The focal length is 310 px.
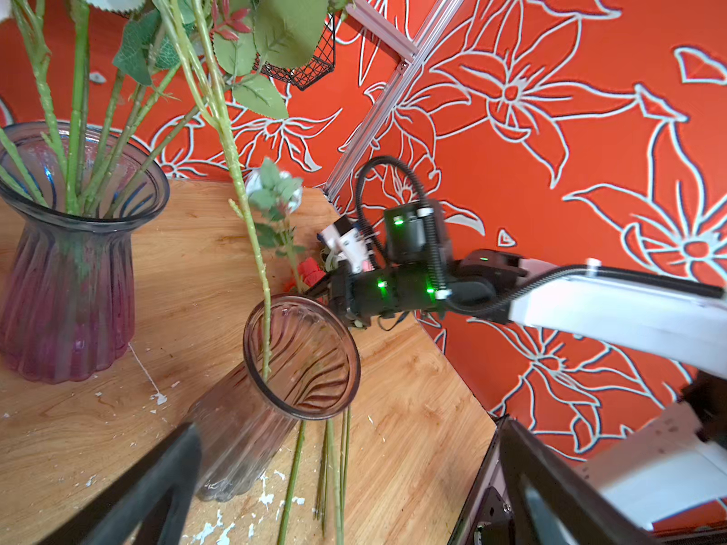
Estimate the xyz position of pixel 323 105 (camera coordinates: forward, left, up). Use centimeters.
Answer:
(68.8, 9.3, 36.1)

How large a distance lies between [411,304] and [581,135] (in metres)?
0.491

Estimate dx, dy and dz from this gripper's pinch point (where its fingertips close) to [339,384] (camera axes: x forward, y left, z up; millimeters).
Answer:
(152, 14, -36)

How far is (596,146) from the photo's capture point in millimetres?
575

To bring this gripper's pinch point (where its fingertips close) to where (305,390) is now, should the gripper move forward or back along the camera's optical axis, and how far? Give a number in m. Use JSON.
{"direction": "forward", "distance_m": 0.169}

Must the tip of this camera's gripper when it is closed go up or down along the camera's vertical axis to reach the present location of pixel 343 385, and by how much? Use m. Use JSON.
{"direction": "down", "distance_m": 0.035}

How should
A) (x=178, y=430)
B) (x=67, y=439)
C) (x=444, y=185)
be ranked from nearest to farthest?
(x=178, y=430)
(x=67, y=439)
(x=444, y=185)

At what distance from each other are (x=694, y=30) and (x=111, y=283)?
2.769ft

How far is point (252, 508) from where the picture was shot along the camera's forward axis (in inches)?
13.12

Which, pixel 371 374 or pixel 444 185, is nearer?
pixel 371 374

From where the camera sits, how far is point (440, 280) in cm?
34.9

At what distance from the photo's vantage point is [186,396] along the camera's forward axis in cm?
35.7

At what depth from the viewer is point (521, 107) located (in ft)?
2.069

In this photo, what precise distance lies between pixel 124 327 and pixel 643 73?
831 millimetres

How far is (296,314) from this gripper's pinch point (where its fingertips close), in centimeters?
17.5

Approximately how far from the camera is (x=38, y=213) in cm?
17.0

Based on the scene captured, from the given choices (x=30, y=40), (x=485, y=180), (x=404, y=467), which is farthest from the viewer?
(x=485, y=180)

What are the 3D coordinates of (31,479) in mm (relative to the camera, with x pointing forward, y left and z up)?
(249, 281, -164)

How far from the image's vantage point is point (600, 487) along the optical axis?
0.355 m

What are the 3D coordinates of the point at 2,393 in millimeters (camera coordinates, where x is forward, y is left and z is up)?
(266, 331, -104)

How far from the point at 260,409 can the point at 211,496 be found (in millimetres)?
136

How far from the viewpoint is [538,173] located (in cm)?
63.3

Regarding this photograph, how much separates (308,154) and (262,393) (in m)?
0.690

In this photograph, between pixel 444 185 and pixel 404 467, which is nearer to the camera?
pixel 404 467

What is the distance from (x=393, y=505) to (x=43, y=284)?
45.9 centimetres

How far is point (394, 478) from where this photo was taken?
0.458m

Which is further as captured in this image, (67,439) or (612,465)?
(612,465)
